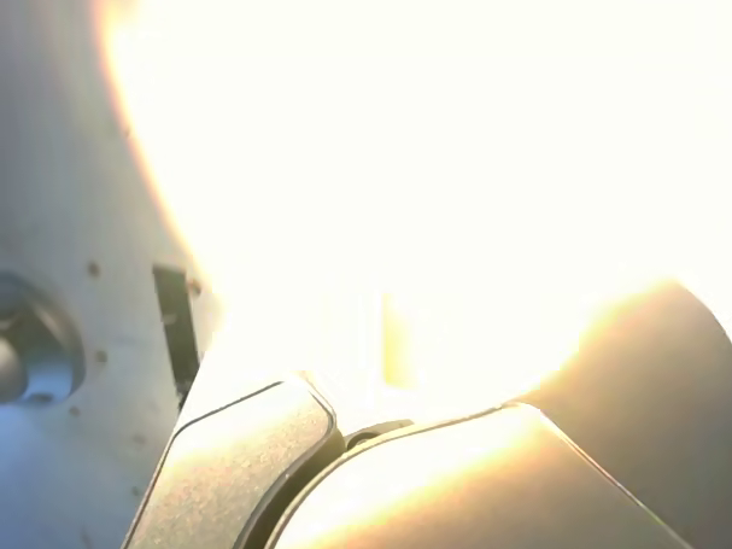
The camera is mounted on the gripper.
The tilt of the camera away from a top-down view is 32°.
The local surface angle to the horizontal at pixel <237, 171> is 0°.
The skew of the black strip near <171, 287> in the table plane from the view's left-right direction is 88°.
